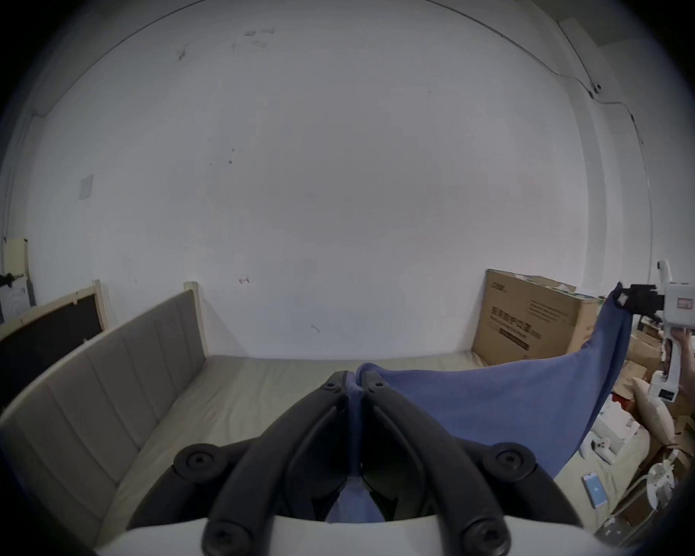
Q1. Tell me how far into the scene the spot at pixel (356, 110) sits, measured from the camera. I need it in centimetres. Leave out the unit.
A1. 81.2

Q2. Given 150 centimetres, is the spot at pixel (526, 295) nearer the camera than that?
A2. yes

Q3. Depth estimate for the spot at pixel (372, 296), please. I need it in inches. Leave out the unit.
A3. 39.9

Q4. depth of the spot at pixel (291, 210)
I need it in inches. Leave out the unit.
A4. 35.2

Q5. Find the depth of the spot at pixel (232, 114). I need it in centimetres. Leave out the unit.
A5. 75.4

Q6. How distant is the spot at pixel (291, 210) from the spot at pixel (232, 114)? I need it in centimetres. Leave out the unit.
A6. 59.7

